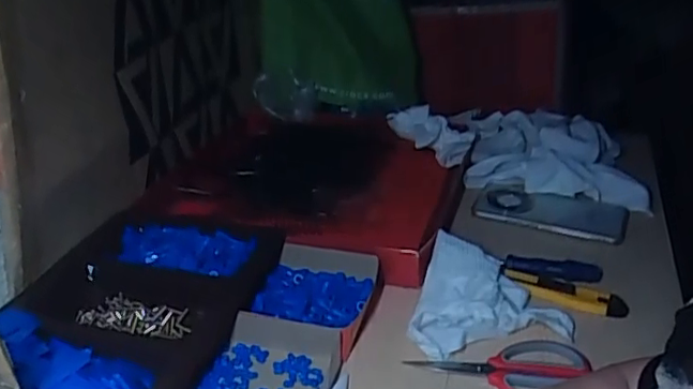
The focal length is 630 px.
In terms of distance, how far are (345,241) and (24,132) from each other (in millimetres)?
364

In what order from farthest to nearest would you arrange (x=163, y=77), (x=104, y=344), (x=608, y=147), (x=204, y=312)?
1. (x=608, y=147)
2. (x=163, y=77)
3. (x=204, y=312)
4. (x=104, y=344)

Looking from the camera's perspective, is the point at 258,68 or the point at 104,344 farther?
the point at 258,68

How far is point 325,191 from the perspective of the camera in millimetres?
772

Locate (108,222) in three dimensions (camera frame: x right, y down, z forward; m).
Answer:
(-0.256, 0.030, 0.675)

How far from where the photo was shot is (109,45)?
2.098 feet

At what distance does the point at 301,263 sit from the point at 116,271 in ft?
0.600

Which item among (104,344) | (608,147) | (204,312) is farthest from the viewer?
(608,147)

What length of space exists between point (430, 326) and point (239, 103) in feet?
1.564

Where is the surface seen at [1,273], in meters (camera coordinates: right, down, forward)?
(-0.310, 0.071, 0.562)

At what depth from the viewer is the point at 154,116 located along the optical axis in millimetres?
736

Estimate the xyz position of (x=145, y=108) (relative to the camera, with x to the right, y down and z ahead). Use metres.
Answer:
(-0.229, -0.098, 0.713)

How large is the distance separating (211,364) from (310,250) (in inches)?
6.35

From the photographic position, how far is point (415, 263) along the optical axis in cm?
62.5

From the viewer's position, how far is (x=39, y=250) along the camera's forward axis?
1.916 ft

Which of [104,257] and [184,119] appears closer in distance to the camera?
[104,257]

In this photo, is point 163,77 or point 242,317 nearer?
point 242,317

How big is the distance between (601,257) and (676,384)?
35.7 cm

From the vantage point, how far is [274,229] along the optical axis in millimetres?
723

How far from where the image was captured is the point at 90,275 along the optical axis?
61.1cm

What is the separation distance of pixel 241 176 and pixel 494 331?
0.381 meters

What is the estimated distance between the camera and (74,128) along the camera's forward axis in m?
0.603

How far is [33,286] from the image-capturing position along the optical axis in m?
0.594
